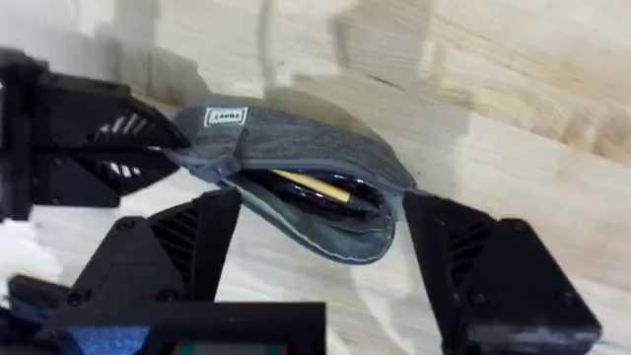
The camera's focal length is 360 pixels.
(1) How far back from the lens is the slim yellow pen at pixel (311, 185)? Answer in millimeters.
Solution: The depth is 339 millimeters.
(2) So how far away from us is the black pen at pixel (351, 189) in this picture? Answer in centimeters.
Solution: I'd estimate 34.6 centimeters.
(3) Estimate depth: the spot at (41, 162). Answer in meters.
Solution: It's about 0.236 meters away.
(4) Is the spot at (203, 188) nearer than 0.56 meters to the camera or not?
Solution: Yes
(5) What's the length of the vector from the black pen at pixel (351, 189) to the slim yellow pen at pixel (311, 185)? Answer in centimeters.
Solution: ~3.9 centimeters
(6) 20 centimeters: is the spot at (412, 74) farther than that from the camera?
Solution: Yes
